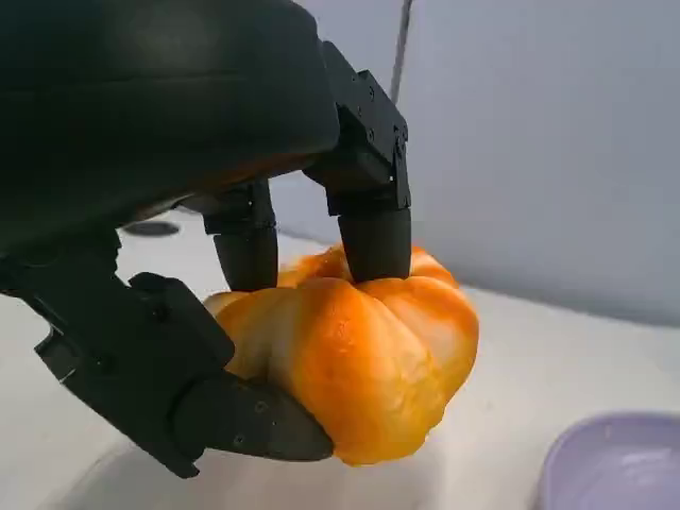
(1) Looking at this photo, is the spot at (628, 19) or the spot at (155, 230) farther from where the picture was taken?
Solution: The spot at (155, 230) is the more distant one.
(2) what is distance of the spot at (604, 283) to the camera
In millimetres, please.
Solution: The camera is 431 millimeters from the spot at (604, 283).
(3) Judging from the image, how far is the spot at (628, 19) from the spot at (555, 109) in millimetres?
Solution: The distance is about 86 millimeters.
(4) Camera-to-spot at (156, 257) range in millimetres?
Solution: 427 millimeters.
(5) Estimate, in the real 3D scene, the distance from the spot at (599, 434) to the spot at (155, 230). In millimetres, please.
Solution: ~485 millimeters
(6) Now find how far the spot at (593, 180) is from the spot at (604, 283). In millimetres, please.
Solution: I'd say 110 millimeters.
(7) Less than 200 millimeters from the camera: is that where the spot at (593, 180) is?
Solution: no
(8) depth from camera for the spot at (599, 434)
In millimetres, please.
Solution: Depth: 212 millimeters.
